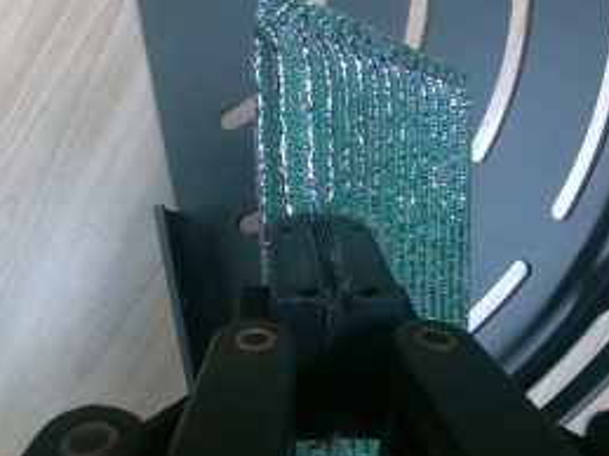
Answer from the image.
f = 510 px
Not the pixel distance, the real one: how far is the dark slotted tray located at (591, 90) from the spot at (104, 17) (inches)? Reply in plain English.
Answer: distance from the dark slotted tray located at (591, 90) to the spot at (104, 17) is roughly 7.6 inches
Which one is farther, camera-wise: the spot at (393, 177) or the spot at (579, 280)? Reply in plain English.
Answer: Seen from the camera, of the spot at (393, 177) and the spot at (579, 280) the further one is the spot at (579, 280).
